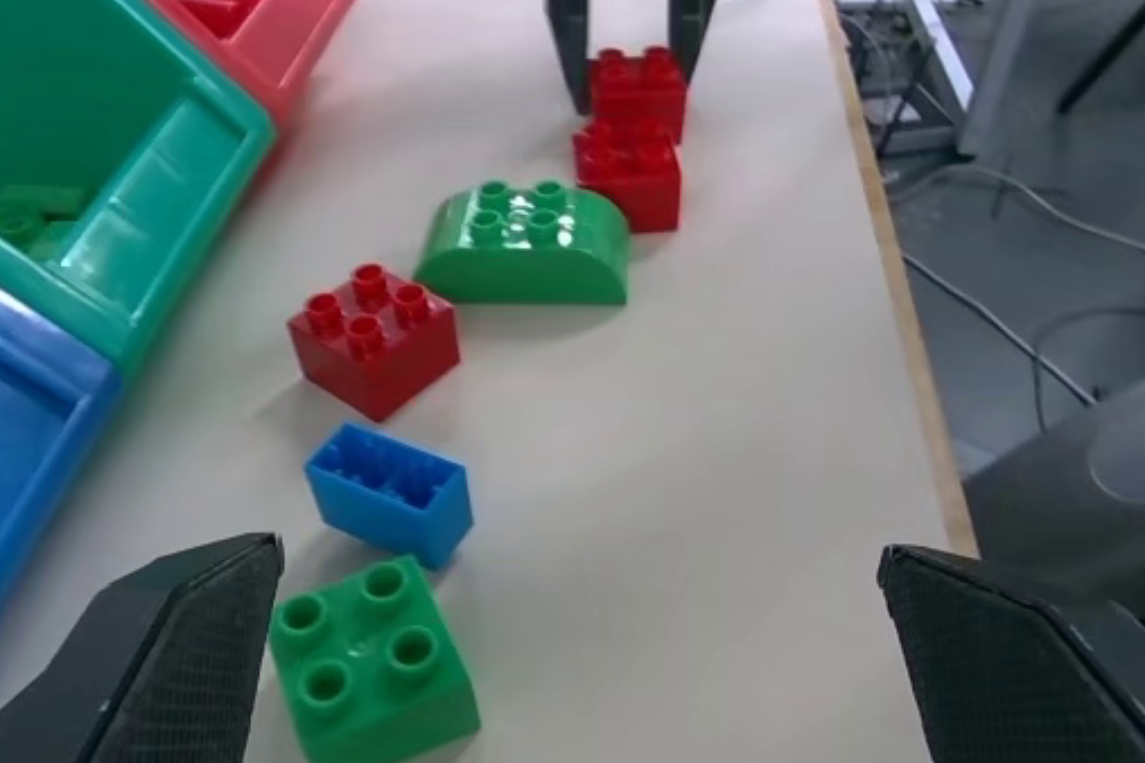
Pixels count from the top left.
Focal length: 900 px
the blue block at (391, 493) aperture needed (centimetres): 2.5
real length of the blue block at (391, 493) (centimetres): 3.8
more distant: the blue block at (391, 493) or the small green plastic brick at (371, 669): blue block
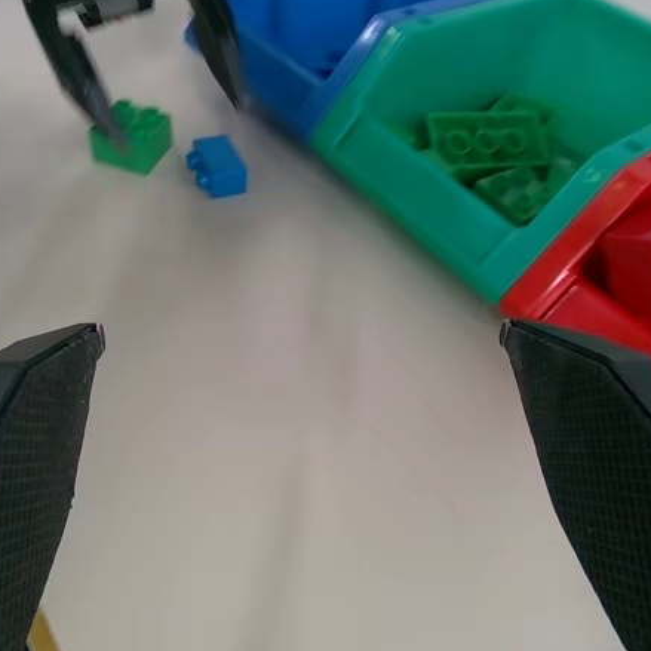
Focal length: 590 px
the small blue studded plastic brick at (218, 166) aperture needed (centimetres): 2.5
